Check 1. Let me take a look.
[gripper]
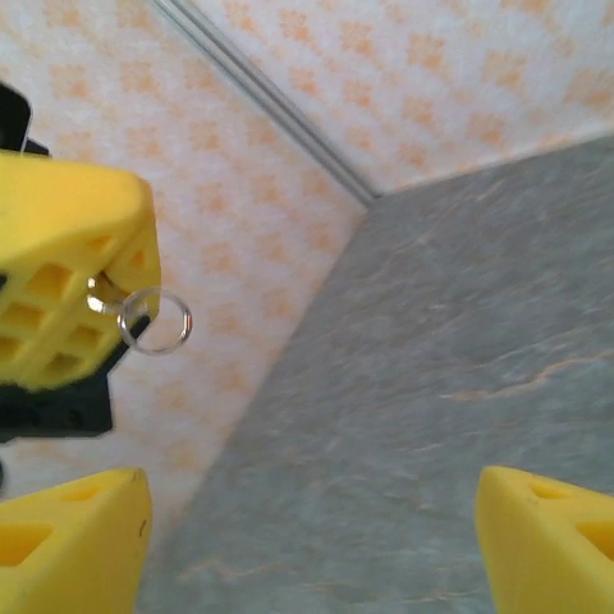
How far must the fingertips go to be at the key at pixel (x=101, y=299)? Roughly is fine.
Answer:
Approximately 0.07 metres
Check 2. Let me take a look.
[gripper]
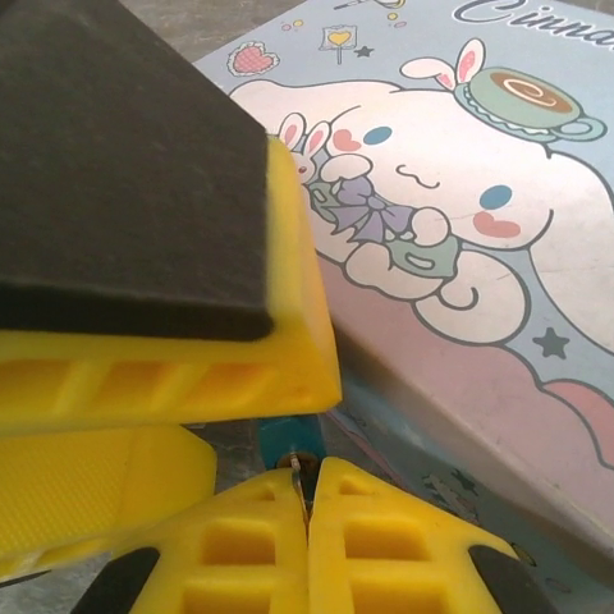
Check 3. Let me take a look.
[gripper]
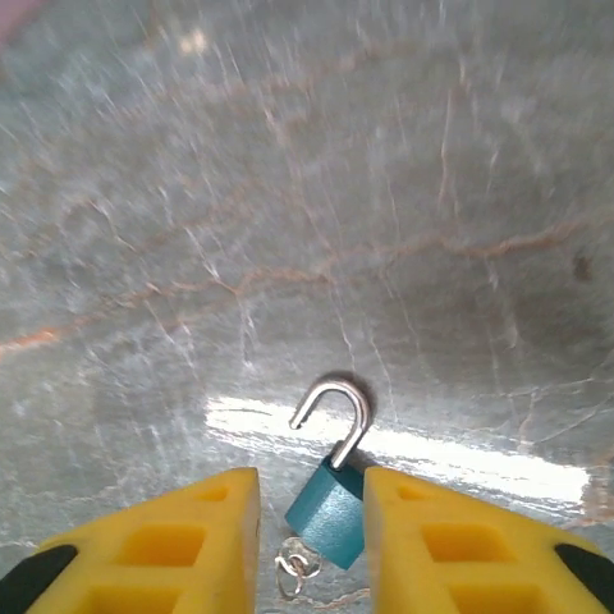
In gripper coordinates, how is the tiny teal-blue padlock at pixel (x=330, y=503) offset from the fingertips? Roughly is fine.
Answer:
0.01 metres to the right, then 0.04 metres down, then 0.04 metres forward
